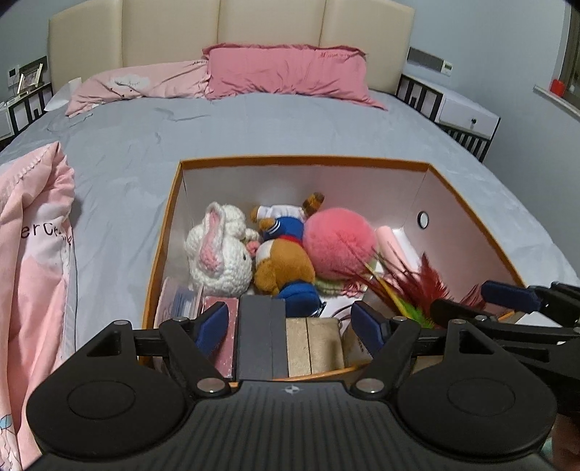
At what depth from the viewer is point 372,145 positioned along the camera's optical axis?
604 millimetres

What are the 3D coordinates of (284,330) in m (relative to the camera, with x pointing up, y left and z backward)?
(-0.059, 0.005, -0.176)

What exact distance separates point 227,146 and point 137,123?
31.5 centimetres

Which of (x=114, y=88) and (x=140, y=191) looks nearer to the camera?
(x=140, y=191)

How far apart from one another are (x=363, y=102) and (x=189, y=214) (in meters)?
0.86

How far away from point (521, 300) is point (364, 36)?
1.28 meters

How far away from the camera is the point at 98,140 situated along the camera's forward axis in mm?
518

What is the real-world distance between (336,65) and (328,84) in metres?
0.14

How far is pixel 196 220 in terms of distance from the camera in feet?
0.97

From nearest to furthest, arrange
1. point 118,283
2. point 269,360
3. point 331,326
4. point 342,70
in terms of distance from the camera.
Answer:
point 269,360
point 331,326
point 118,283
point 342,70

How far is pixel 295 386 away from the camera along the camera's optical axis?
6.0cm

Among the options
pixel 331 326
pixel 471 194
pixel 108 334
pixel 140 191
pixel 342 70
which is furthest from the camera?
pixel 342 70

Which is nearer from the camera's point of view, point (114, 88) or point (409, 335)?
point (409, 335)

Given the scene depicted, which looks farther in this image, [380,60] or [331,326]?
[380,60]

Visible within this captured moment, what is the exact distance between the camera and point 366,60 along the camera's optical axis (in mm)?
1034

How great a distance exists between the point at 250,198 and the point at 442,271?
0.24 m

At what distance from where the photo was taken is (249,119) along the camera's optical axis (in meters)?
0.64

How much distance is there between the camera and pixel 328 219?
0.26 metres

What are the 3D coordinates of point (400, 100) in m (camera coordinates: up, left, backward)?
(0.729, -0.565, -1.181)

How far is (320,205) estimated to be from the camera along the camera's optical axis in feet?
0.94

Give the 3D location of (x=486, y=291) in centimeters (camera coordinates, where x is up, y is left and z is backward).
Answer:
(-4.3, -17.1, -19.0)

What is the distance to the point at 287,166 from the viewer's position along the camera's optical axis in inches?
10.53

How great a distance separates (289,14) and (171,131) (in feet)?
2.71
